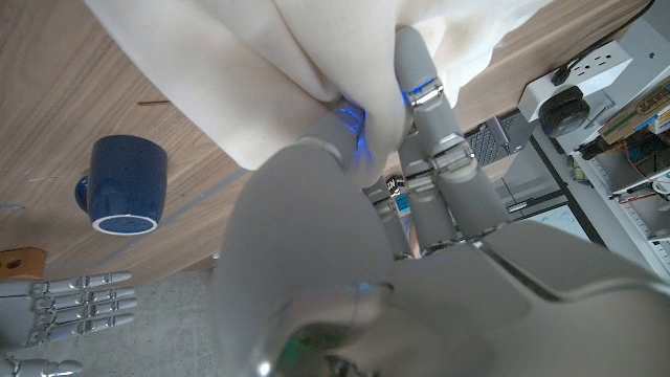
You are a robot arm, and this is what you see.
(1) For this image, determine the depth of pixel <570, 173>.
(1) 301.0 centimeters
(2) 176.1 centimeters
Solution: 2
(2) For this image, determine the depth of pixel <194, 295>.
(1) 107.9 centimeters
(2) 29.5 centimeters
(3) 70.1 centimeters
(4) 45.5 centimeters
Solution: 1
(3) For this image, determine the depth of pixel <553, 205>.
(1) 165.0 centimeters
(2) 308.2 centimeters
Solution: 1
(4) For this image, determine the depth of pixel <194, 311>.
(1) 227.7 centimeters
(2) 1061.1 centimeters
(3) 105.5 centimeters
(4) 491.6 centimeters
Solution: 3
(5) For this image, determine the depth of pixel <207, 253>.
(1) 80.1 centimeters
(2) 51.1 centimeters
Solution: 1
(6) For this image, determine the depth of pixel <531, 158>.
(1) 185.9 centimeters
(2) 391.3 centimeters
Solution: 1
